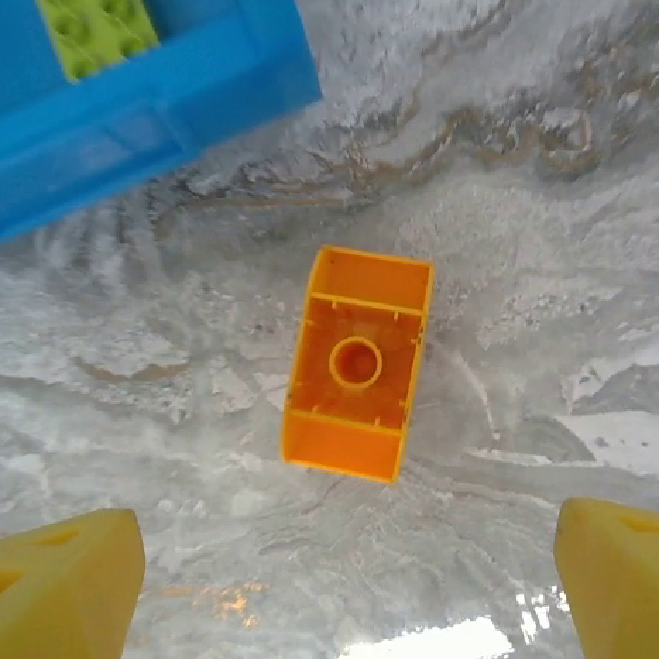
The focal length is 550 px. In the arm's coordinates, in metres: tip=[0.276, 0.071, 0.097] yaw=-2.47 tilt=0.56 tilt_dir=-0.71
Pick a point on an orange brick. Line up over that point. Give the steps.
Orange brick: at (357, 364)
Going straight down, the gripper lands at: (371, 475)
Error right in the image ≈ -0.002 m
Error up in the image ≈ 0.030 m
Image right, in the arm's axes = (cos(yaw), sin(yaw)) = (cos(-2.47), sin(-2.47)) = (-0.783, -0.622)
Image up, in the arm's axes = (-sin(yaw), cos(yaw)) = (0.622, -0.783)
Move = error right × image right + error up × image up = -0.002 × (-0.783, -0.622) + 0.030 × (0.622, -0.783) = (0.020, -0.022) m
Target = tip + move = (0.276, 0.071) + (0.020, -0.022) = (0.296, 0.049) m
Length of the move = √(0.020² + (-0.022)²) = 0.030 m
Lined up before the move (within 0.02 m)? 0.030 ≥ 0.02, so no
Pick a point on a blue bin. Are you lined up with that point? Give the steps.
Blue bin: at (102, 123)
Going straight down, the gripper lands at: (371, 475)
Error right in the image ≈ -0.063 m
Error up in the image ≈ 0.091 m
Image right, in the arm's axes = (cos(yaw), sin(yaw)) = (cos(-2.47), sin(-2.47)) = (-0.783, -0.622)
Image up, in the arm's axes = (-sin(yaw), cos(yaw)) = (0.622, -0.783)
Move = error right × image right + error up × image up = -0.063 × (-0.783, -0.622) + 0.091 × (0.622, -0.783) = (0.106, -0.032) m
Target = tip + move = (0.276, 0.071) + (0.106, -0.032) = (0.382, 0.039) m
Length of the move = √(0.106² + (-0.032)²) = 0.111 m
Lined up (within 0.02 m)? 0.111 ≥ 0.02, so no
